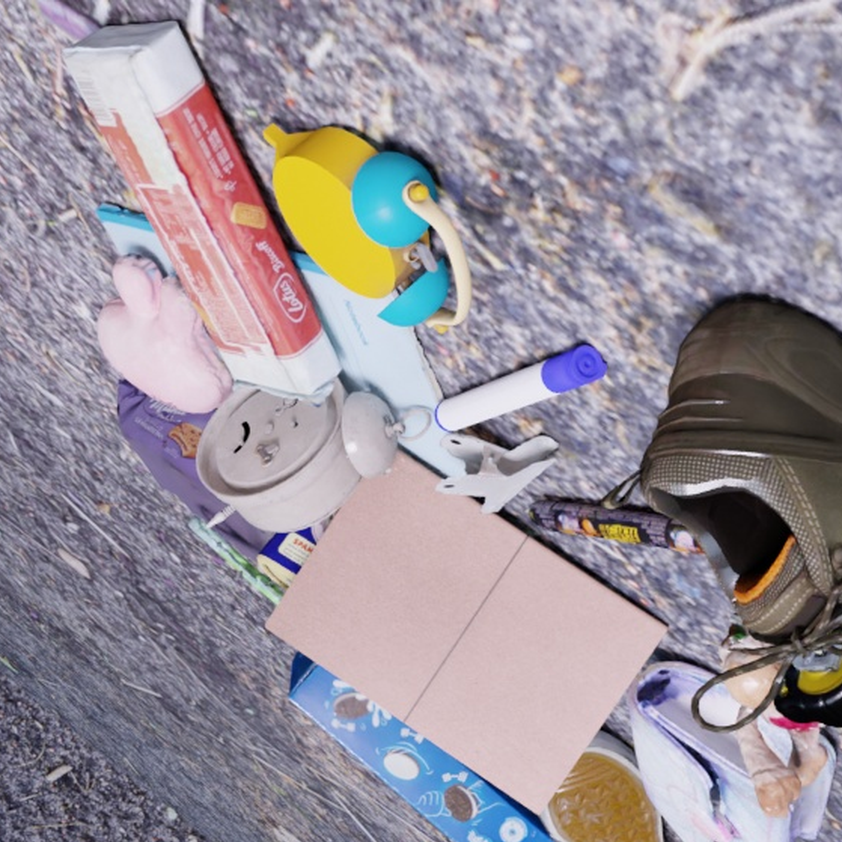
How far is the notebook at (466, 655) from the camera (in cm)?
86.2
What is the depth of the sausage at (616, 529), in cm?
76.6
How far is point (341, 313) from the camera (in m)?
0.87
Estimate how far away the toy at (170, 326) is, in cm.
90.1
